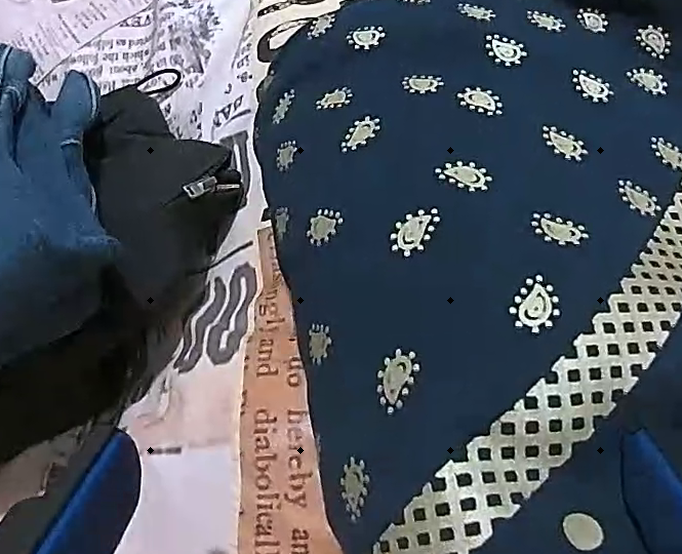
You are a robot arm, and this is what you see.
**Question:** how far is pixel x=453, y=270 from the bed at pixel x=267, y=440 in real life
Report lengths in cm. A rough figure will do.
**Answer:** 10 centimetres.

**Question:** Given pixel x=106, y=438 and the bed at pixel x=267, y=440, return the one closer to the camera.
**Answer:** Pixel x=106, y=438.

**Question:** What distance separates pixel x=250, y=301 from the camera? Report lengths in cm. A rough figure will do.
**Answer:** 24 centimetres.

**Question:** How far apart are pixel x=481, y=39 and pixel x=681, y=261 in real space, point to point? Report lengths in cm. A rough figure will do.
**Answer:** 8 centimetres.

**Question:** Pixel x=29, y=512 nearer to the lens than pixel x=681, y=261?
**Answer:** Yes.

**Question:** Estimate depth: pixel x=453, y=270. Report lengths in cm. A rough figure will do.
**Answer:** 13 centimetres.

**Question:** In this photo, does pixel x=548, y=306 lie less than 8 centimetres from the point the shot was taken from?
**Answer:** No.

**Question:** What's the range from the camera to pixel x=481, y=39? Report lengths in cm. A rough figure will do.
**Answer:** 17 centimetres.

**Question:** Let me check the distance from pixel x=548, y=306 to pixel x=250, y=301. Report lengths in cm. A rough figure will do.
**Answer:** 14 centimetres.

